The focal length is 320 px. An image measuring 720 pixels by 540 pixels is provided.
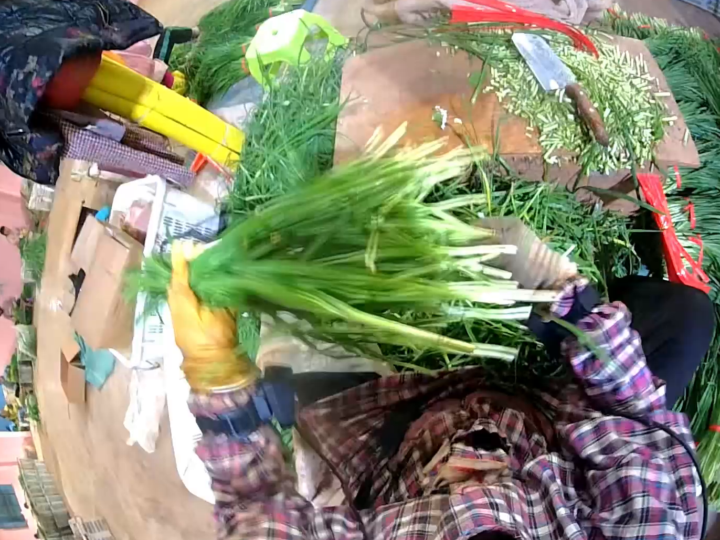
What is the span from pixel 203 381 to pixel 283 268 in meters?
0.123

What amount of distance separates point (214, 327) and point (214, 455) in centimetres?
13.0

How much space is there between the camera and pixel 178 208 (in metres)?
0.938

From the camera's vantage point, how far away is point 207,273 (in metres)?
0.263

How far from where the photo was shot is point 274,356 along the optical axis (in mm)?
434

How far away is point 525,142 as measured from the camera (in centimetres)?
47.3

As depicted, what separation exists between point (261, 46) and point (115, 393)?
1.953 meters

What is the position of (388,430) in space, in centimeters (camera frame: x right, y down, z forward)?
(4.1, 21.1, 38.9)

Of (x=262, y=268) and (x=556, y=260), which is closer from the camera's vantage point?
(x=262, y=268)

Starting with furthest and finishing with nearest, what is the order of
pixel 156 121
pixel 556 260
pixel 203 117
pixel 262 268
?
pixel 203 117, pixel 156 121, pixel 556 260, pixel 262 268

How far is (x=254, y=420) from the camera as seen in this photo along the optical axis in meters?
0.278

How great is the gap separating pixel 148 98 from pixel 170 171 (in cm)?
24.5

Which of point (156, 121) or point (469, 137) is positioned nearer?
point (469, 137)

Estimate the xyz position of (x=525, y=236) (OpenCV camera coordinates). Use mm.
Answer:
(175, -36, 307)

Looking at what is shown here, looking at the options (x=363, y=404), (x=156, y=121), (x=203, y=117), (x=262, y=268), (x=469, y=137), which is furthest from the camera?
(x=203, y=117)

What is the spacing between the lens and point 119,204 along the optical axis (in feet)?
3.277

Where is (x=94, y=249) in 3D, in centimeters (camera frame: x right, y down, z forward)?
(-86.1, -7.5, 79.0)

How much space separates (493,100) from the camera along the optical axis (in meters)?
0.497

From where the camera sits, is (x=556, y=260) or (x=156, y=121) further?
(x=156, y=121)

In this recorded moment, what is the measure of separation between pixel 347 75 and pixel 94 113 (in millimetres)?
711

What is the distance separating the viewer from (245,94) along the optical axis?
4.214ft

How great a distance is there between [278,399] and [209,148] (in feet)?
3.276

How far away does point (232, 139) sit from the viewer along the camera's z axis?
1.028 meters
